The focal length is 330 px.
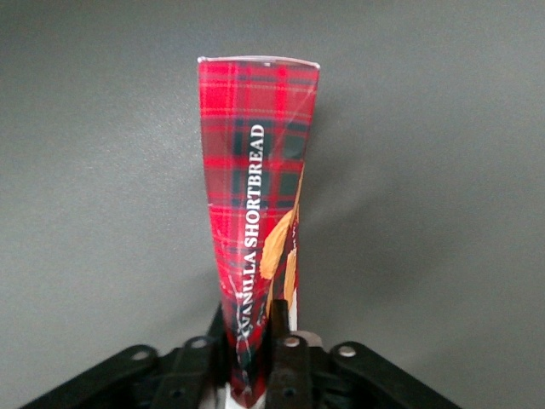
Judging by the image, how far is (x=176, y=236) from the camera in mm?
218

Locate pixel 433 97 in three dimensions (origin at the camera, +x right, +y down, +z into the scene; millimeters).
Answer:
(102, -71, 211)

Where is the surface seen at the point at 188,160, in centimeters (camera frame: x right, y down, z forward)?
(-5.5, -3.1, 21.1)

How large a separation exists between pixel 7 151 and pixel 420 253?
27.7 cm

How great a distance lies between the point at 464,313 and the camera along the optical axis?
238mm

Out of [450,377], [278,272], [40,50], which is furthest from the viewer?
[450,377]

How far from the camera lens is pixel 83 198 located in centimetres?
21.2

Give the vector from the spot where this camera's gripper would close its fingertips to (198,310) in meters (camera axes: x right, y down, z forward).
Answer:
(-0.041, 0.018, 0.064)

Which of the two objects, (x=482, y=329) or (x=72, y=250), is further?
(x=482, y=329)

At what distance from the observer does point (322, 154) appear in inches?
8.40

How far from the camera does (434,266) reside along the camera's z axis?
9.07 inches

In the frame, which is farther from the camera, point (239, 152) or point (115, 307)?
point (115, 307)

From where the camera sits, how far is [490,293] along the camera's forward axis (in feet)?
0.774

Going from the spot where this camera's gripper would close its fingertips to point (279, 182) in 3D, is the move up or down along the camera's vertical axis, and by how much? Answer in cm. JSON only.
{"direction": "up", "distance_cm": 6.1}

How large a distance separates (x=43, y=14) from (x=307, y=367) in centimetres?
23.7

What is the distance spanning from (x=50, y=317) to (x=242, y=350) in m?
0.179

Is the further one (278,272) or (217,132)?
(278,272)

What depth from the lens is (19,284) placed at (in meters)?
0.219

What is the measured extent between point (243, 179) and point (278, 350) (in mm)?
59

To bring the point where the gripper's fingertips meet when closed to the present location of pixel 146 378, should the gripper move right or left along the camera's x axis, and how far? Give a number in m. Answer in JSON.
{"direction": "left", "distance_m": 0.029}

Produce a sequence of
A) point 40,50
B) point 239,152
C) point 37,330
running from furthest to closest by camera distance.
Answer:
point 37,330, point 40,50, point 239,152

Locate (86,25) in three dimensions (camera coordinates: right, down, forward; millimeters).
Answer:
(-112, -109, 195)

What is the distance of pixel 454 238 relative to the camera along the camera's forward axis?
0.746 ft

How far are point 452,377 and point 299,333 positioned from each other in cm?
13.7

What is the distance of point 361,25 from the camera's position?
7.93 inches

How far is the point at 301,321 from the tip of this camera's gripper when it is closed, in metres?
0.081

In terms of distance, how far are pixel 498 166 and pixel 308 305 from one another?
159mm
